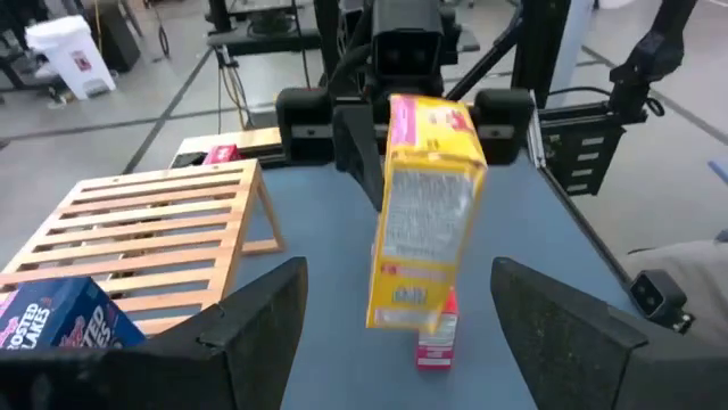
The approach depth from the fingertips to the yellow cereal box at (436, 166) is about 0.055 m.
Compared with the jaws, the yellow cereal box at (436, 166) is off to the right.
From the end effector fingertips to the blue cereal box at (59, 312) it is 0.190 m.
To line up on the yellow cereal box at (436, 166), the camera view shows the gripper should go up.
